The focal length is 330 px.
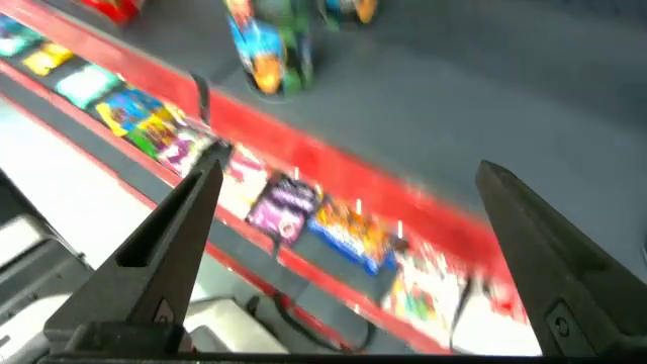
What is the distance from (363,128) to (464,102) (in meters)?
0.096

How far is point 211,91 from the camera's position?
0.321m

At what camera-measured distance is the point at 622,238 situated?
22.3 cm

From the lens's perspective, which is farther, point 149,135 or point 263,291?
point 263,291

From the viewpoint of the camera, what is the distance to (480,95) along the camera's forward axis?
300 mm

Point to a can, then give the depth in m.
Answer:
[270, 46], 0.254 m

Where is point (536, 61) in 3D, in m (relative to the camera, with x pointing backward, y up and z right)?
(-0.322, 0.118, 0.208)

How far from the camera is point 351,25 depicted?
36.2 cm

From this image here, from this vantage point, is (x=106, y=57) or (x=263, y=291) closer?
(x=106, y=57)

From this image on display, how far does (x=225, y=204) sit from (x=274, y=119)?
47.0cm

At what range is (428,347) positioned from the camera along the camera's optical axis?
57.9 cm

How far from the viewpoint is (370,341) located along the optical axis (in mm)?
927

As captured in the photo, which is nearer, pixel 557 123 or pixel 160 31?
pixel 557 123

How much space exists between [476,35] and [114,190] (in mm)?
1345

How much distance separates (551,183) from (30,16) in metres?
0.632

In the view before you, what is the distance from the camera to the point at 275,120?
11.58 inches

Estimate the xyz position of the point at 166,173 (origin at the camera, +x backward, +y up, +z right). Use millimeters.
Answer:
(-801, 23, -373)

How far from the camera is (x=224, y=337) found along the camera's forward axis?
0.813 meters
